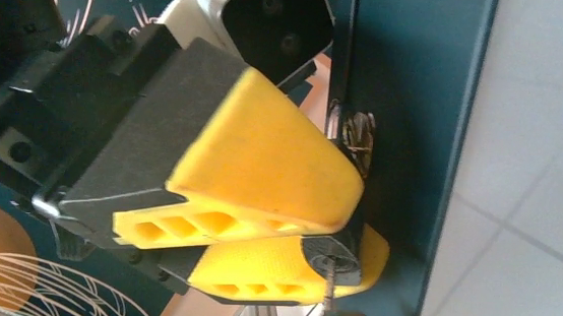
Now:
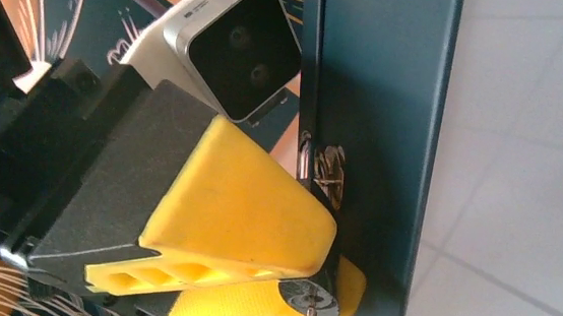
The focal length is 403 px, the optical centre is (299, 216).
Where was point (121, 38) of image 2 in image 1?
[132, 25]
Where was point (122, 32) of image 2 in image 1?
[133, 19]
